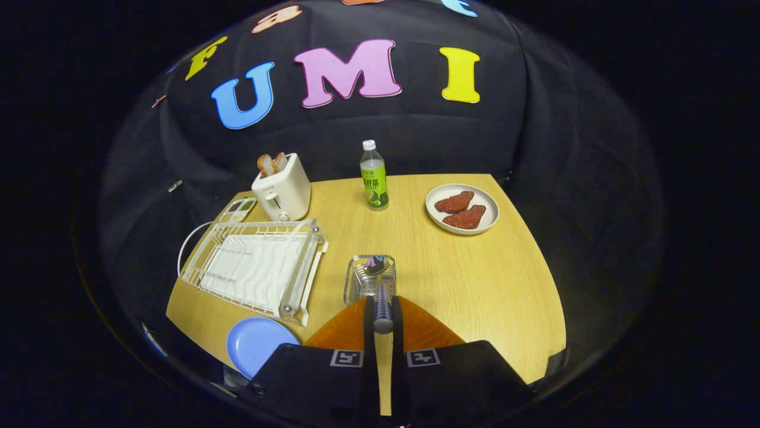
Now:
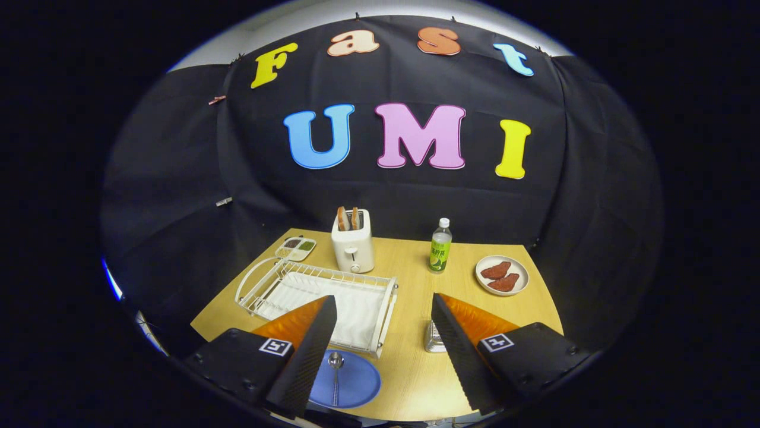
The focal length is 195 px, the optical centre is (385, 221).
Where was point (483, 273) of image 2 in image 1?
[437, 206]
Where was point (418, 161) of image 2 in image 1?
[346, 94]
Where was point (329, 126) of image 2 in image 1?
[251, 86]
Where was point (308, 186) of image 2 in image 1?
[242, 146]
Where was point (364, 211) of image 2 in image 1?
[293, 155]
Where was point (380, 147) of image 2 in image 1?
[303, 90]
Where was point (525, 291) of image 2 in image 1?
[496, 227]
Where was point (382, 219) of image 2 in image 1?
[319, 162]
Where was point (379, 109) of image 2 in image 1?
[297, 58]
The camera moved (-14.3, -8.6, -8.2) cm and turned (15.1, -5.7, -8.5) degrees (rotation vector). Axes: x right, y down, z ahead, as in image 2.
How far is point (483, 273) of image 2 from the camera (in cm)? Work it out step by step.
In image 1: (437, 206)
Lens distortion: too large to triangulate
Depth by eye ≈ 57.2 cm
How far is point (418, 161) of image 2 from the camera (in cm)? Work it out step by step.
In image 1: (346, 94)
Lens distortion: too large to triangulate
Depth by eye ≈ 72.5 cm
